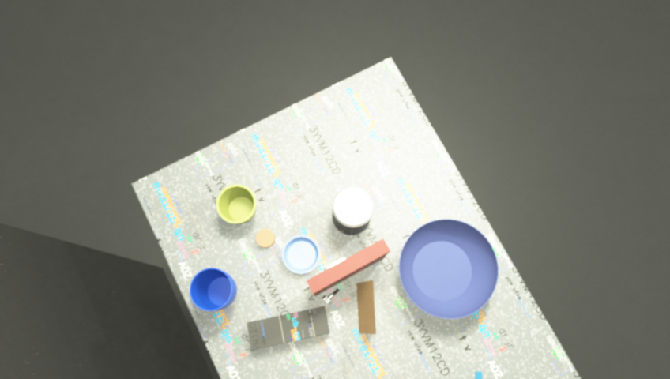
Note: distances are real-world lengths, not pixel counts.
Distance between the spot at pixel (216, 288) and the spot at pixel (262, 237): 0.13 m
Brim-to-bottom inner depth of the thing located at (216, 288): 0.10 m
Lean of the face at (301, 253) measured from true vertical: 90°
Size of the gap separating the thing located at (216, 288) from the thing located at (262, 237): 0.08 m
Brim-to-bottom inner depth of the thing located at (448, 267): 0.06 m
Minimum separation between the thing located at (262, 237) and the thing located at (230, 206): 0.03 m
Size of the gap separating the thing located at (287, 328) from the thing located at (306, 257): 0.07 m
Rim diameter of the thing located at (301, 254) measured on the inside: 0.06 m
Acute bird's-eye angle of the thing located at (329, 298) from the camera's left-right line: 43°
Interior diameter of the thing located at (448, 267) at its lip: 0.18 m
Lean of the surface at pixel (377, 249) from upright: 90°
